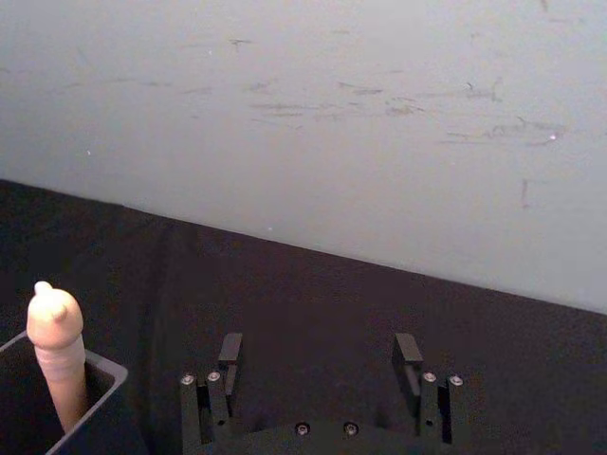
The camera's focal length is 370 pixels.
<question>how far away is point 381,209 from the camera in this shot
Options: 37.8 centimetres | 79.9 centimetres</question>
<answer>37.8 centimetres</answer>
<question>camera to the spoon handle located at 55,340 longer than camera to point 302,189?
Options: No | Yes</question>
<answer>No</answer>
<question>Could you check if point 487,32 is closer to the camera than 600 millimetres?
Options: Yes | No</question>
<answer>Yes</answer>
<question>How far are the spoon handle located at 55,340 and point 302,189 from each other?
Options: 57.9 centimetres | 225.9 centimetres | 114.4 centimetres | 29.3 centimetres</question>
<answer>29.3 centimetres</answer>
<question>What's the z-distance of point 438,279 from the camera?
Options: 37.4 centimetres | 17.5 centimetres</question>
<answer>37.4 centimetres</answer>
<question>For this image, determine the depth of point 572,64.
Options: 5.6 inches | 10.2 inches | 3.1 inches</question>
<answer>10.2 inches</answer>
